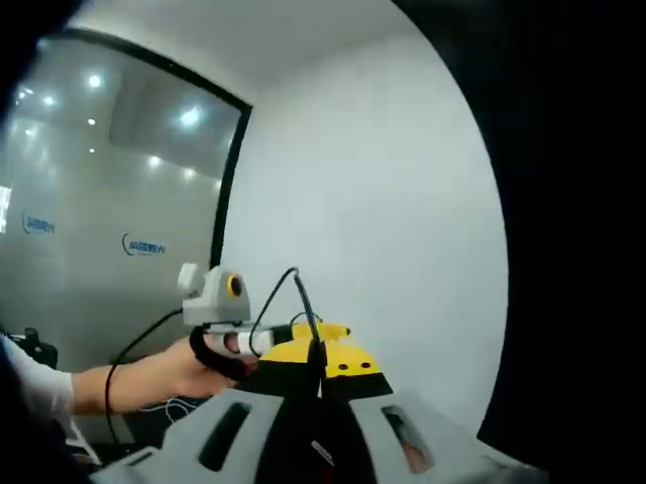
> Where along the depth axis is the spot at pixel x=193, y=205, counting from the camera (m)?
1.008 m
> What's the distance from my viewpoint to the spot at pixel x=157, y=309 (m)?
0.814 m
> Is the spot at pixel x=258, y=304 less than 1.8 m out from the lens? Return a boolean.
True
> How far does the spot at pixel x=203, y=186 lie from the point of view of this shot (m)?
1.054 m
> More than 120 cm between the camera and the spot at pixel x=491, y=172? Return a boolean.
False
